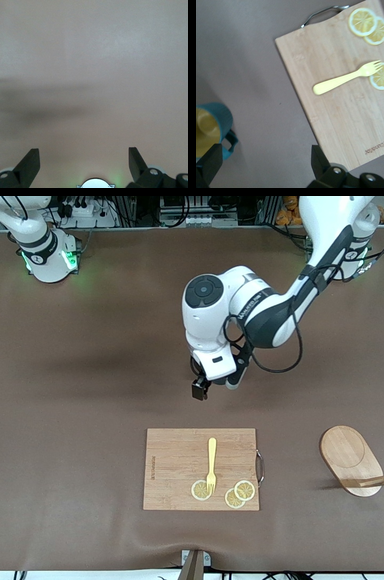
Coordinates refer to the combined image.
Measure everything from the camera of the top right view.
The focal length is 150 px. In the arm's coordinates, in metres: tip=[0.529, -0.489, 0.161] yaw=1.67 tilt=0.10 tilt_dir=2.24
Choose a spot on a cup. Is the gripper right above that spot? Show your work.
Cup: at (196, 129)
Going straight down, the gripper lands at: (265, 121)
Gap right in the image ~ -0.140 m
Gap up in the image ~ -0.008 m
Image right, in the arm's axes = (cos(yaw), sin(yaw)) = (cos(1.67), sin(1.67)) = (-0.099, 0.995)
Image up, in the arm's axes = (-sin(yaw), cos(yaw)) = (-0.995, -0.099)
Move = gap right * image right + gap up * image up = -0.140 * (-0.099, 0.995) + (-0.008) * (-0.995, -0.099) = (0.022, -0.139) m
Target = tip + move = (0.529, -0.489) + (0.022, -0.139) = (0.551, -0.628) m
Distance to move = sqrt(0.022**2 + (-0.139)**2) = 0.141 m
Lined up (within 0.02 m)? 0.141 >= 0.02, so no
